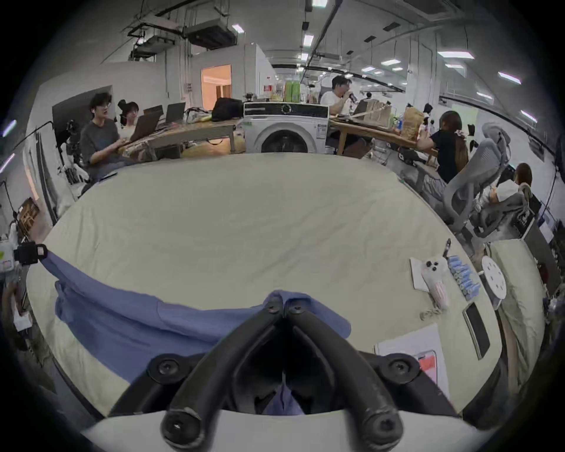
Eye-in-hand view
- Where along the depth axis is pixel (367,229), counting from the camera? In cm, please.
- 39.2 centimeters
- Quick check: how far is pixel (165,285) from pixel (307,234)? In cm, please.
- 31.6 centimeters
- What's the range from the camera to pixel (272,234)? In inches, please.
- 14.6 inches
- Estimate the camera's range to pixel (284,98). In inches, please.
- 36.2 inches
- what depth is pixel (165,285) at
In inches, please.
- 10.1 inches
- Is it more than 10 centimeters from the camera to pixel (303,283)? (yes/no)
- yes
